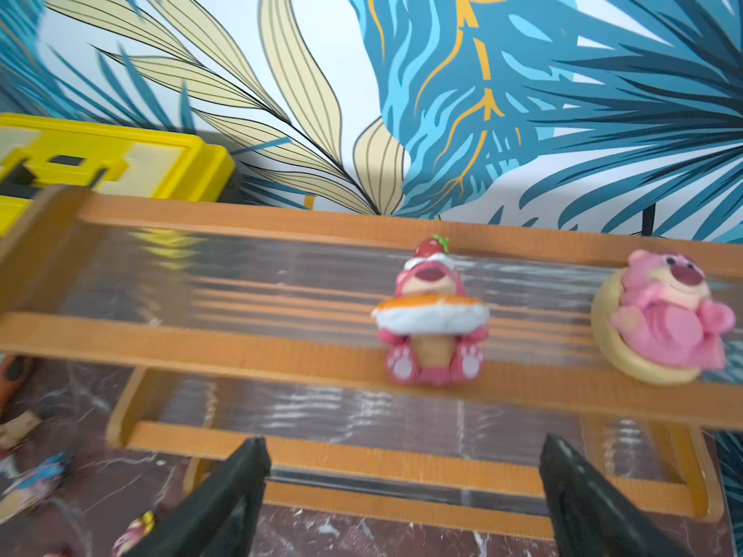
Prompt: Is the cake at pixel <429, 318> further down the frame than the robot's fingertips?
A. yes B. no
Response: B

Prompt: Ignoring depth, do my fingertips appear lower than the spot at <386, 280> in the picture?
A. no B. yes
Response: B

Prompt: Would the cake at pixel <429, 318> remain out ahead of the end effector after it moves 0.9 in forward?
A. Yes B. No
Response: A

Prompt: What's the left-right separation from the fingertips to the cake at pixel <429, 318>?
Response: right by 1.1 cm

